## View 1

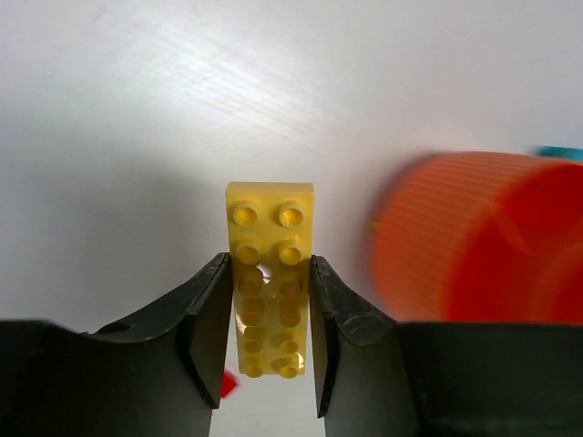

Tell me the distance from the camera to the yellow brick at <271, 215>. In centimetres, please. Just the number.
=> 13.3
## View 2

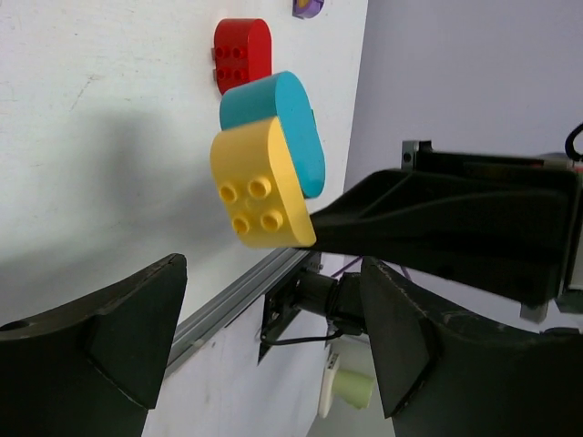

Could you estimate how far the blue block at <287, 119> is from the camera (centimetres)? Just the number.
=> 16.1
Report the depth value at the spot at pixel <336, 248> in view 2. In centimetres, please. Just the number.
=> 18.4
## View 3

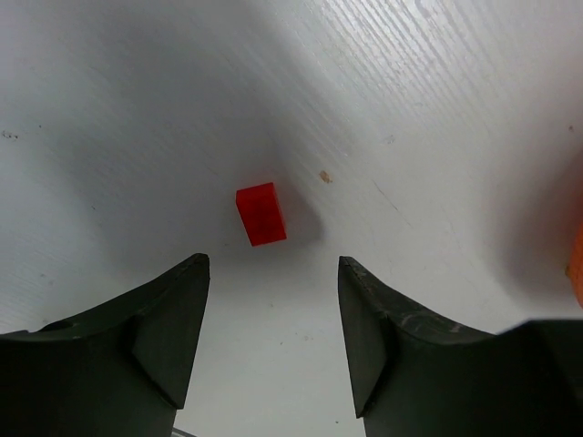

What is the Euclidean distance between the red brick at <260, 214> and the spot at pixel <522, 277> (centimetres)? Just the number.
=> 14.9
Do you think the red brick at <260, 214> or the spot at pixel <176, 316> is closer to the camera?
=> spot at pixel <176, 316>
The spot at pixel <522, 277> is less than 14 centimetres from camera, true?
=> No
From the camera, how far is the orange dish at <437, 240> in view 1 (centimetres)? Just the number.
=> 20.6
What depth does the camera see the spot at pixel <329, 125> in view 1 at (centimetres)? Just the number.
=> 23.7
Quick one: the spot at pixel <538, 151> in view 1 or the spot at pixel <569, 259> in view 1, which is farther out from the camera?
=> spot at pixel <538, 151> in view 1
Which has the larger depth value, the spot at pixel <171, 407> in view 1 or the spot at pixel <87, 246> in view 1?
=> spot at pixel <87, 246> in view 1
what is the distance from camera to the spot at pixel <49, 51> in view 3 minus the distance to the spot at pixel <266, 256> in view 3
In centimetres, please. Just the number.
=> -5.5
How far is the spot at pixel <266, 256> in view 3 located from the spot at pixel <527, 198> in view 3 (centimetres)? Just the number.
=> 12.4
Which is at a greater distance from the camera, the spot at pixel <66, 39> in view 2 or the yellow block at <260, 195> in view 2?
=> spot at pixel <66, 39> in view 2
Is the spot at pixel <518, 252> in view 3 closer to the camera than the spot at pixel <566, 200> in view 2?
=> No
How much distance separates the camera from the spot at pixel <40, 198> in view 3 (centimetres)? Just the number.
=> 14.8
